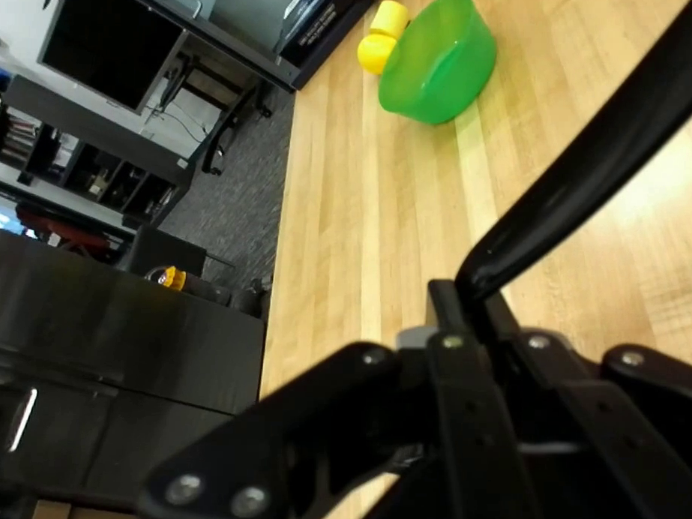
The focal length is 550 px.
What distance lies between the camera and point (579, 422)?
9.1 centimetres

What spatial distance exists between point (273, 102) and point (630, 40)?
4.30m

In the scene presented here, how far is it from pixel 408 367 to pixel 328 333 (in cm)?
41.6

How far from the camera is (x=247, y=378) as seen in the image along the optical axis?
2771mm

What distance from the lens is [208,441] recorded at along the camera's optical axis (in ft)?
0.30

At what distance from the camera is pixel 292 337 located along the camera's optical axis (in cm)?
59.2

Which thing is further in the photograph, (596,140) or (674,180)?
(674,180)

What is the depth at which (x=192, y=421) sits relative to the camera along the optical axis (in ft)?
8.19

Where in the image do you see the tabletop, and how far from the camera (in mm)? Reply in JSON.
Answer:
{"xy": [337, 237], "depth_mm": 595}

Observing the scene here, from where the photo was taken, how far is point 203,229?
15.559ft

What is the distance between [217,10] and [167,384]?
2.90 meters

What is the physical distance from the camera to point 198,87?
4.80 meters

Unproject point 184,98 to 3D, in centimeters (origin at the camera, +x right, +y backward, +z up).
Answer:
(-143.0, -495.4, 143.1)

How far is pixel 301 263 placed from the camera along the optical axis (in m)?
0.64

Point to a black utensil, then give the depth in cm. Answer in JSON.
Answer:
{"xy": [611, 139], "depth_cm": 10.7}

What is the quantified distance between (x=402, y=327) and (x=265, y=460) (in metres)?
0.36

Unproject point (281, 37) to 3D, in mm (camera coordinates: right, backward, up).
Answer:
(-100, -861, 345)

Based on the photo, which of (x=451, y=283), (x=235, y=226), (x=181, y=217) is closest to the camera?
(x=451, y=283)

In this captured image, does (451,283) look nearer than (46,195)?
Yes
